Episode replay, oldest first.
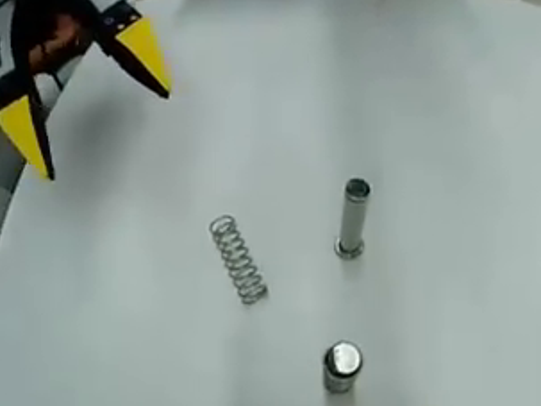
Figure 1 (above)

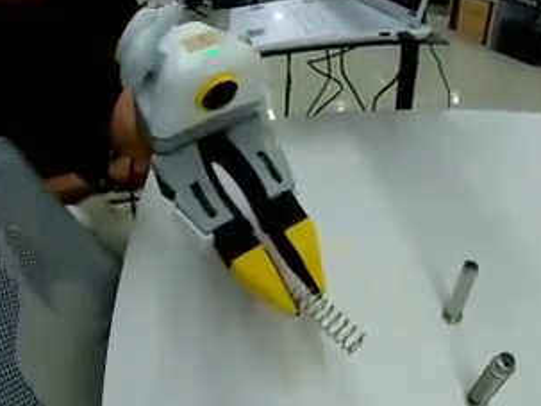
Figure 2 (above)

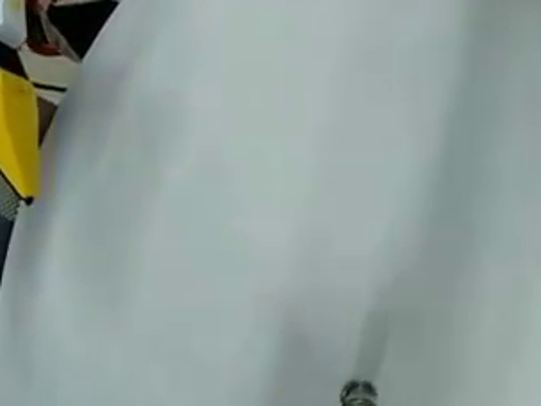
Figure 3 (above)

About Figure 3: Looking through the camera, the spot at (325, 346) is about 0.17 meters away.
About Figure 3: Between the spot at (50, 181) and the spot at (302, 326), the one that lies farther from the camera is the spot at (50, 181).
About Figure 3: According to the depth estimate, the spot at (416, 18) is 0.22 meters from the camera.
